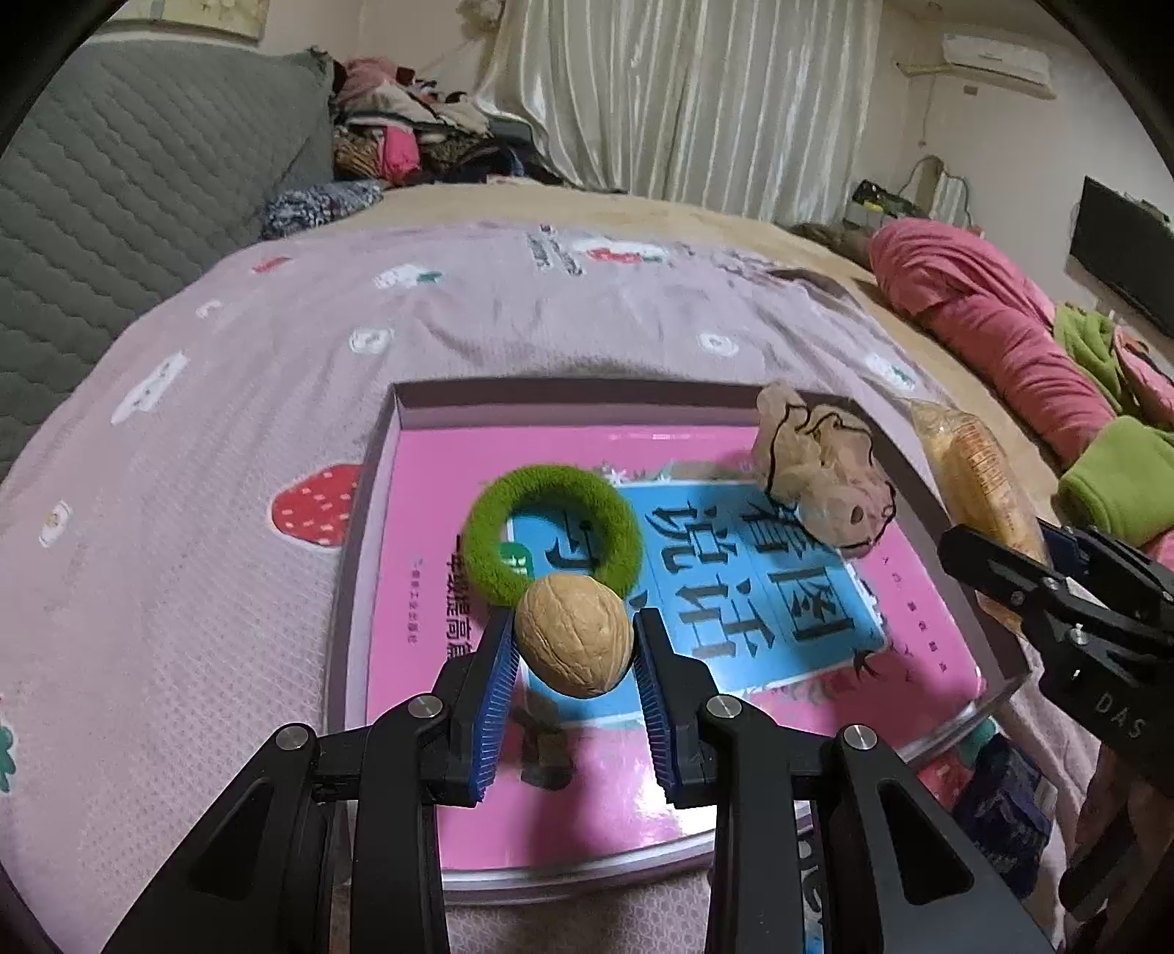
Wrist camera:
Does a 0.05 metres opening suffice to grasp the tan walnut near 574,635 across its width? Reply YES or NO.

YES.

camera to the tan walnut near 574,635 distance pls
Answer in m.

The tan walnut near 574,635 sits about 0.101 metres away.

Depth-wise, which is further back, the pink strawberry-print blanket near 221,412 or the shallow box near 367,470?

My answer is the pink strawberry-print blanket.

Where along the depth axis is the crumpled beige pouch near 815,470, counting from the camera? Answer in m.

Depth: 0.197 metres.

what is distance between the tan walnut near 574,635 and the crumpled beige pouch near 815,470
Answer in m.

They're about 0.156 metres apart.

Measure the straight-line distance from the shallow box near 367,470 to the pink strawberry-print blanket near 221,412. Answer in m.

Somewhere around 0.158 metres.

